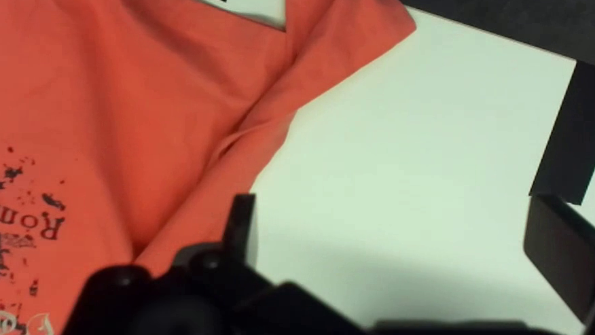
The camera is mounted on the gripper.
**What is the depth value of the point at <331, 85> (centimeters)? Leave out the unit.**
35.2

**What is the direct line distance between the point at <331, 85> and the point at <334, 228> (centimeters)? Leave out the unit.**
12.4

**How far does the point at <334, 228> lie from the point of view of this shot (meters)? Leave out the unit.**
0.411

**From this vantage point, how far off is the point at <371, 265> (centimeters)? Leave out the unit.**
42.7

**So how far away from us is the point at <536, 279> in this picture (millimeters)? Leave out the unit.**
451

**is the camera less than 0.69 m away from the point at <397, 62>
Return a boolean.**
true

